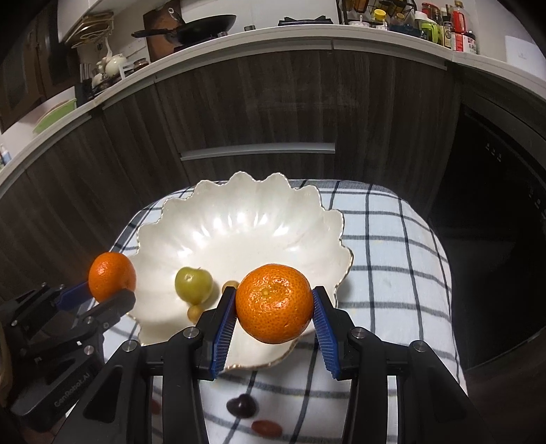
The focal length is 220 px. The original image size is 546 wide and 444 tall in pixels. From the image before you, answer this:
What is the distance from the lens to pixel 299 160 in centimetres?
69.9

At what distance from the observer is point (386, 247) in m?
0.271

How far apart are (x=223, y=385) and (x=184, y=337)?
17.0 cm

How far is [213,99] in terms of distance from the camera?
1.941ft

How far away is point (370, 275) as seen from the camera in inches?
9.74

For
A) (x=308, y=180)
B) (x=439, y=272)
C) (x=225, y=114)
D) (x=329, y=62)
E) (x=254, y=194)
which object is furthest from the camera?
(x=225, y=114)

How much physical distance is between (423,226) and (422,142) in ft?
1.420

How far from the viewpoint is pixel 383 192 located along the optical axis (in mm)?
354

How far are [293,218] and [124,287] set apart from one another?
0.231 meters

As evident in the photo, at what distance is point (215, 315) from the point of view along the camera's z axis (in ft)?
0.271

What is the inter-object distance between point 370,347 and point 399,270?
225mm

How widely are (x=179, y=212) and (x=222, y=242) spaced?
0.277 ft

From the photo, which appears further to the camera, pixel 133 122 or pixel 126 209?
pixel 126 209

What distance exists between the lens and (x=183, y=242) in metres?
0.311

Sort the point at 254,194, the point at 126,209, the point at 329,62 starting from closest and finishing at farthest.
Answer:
the point at 254,194, the point at 329,62, the point at 126,209

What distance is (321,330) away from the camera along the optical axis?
84mm

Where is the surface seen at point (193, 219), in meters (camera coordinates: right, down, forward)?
(-0.125, -0.005, 0.325)

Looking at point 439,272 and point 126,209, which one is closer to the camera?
point 439,272

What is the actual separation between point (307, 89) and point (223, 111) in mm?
271

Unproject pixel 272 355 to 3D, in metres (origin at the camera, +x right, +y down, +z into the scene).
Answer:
(-0.001, 0.107, 0.150)

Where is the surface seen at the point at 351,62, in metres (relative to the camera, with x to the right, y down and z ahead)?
(0.210, -0.436, 0.441)

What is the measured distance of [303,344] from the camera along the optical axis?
0.202m
